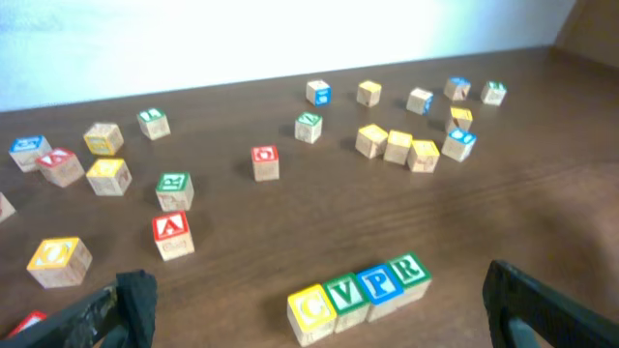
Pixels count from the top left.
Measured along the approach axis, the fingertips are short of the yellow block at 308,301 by 4 inches.
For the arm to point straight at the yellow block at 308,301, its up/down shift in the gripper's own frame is 5 inches down.
